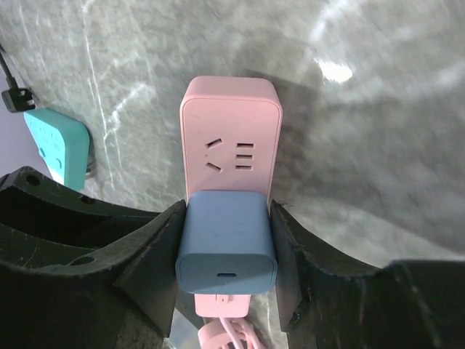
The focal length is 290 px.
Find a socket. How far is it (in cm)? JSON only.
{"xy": [231, 115], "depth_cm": 12.1}
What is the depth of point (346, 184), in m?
0.142
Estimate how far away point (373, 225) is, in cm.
14.4
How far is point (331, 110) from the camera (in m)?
0.127
